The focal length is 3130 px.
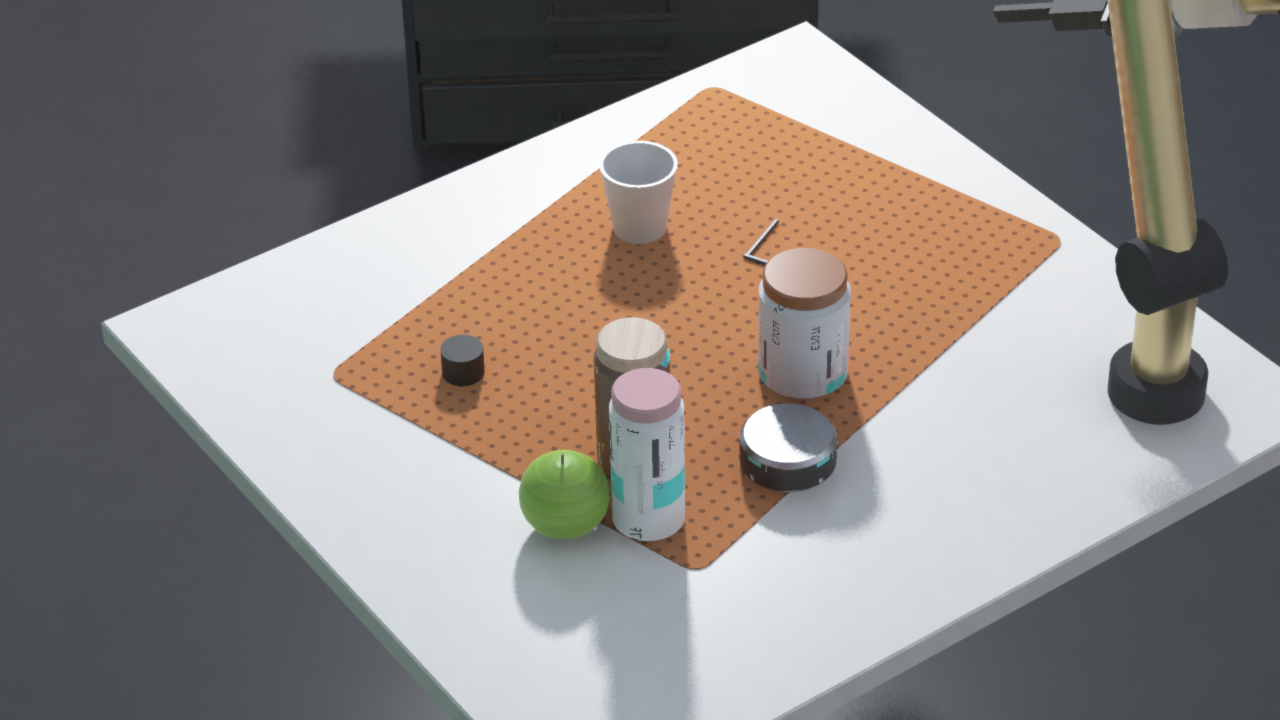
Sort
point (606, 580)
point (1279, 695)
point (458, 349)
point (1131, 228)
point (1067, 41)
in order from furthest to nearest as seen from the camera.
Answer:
point (1067, 41)
point (1131, 228)
point (1279, 695)
point (458, 349)
point (606, 580)

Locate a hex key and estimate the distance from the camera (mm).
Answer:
[758,243], 2969 mm

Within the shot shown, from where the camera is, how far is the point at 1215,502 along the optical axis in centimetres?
358.0

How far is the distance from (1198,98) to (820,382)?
156.6 centimetres

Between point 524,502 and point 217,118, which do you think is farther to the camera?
point 217,118

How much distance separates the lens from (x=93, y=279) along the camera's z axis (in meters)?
3.929

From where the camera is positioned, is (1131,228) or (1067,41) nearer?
(1131,228)

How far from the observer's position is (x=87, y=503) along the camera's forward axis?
361.0cm

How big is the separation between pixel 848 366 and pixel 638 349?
273mm

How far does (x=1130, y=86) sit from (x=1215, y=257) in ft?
0.569

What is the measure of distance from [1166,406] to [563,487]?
1.796 ft

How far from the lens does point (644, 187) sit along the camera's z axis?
2.922 m

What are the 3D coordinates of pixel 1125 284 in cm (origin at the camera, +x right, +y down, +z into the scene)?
(42.1, -6.6, 271.3)

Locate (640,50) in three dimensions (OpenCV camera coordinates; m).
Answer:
(0.001, -0.399, 4.029)

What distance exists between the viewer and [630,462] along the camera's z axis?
102.43 inches

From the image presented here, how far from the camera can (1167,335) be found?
8.930 ft

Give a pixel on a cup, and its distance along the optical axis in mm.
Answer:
(639, 189), 2924 mm

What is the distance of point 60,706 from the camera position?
336.4 cm

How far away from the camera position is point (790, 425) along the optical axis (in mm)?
2721
